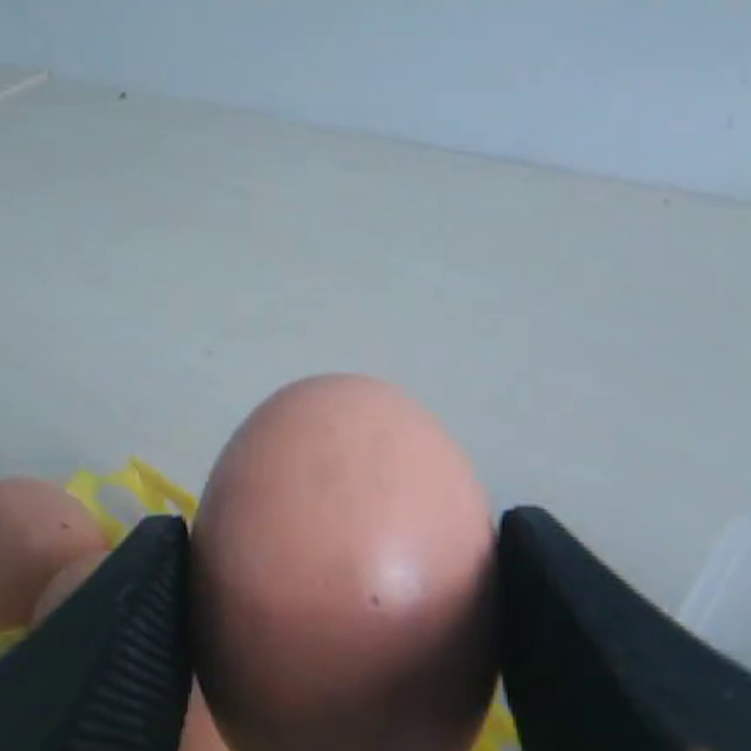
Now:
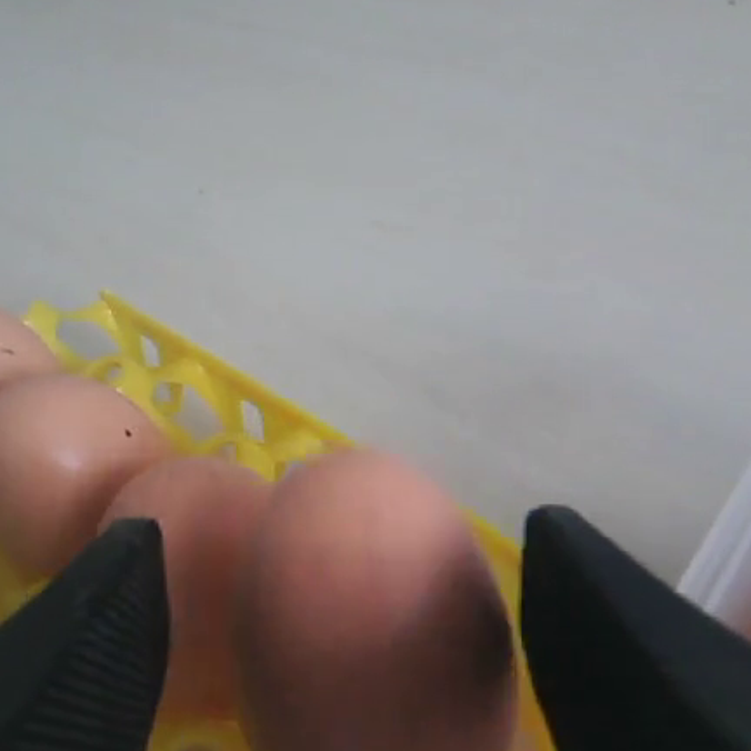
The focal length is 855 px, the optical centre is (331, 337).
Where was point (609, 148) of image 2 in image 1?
[562, 330]
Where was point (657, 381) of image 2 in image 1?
[600, 548]
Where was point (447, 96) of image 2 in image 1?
[425, 273]
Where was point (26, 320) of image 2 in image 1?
[69, 488]
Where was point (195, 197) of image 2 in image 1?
[205, 358]
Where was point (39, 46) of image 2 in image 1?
[61, 204]
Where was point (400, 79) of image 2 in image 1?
[384, 254]
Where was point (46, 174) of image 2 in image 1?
[70, 330]
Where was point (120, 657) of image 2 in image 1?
on the gripper
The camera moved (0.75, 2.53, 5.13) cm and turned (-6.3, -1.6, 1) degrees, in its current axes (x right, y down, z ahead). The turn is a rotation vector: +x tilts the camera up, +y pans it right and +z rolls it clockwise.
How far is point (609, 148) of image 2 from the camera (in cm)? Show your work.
In image 1: (562, 330)
Lens distortion: small
Without the rotation = (562, 330) rotated by (6.3, 1.6, -1) degrees = (589, 231)
Parallax in y = 231 - 148 = 83 px
Pixels from centre = 231 - 337 = -106 px
Depth = (focal length × move down - pixels from centre × move ahead) / parallax = (855 × 2.53 - (-106) × 5.13) / 83 = (2163.15 - (-543.78)) / 83 = 2706.93 / 83 = 32.6 cm
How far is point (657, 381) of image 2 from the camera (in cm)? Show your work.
In image 1: (600, 548)
Lens distortion: small
Without the rotation = (600, 548) rotated by (6.3, 1.6, -1) degrees = (623, 447)
Parallax in y = 447 - 381 = 66 px
Pixels from centre = 447 - 337 = 110 px
Depth = (focal length × move down - pixels from centre × move ahead) / parallax = (855 × 2.53 - 110 × 5.13) / 66 = (2163.15 - 564.3) / 66 = 1598.85 / 66 = 24.2 cm
